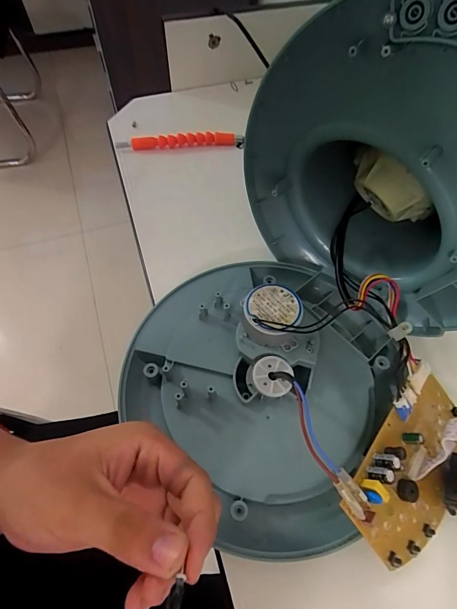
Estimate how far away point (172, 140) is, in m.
0.486
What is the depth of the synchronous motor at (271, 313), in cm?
30.0
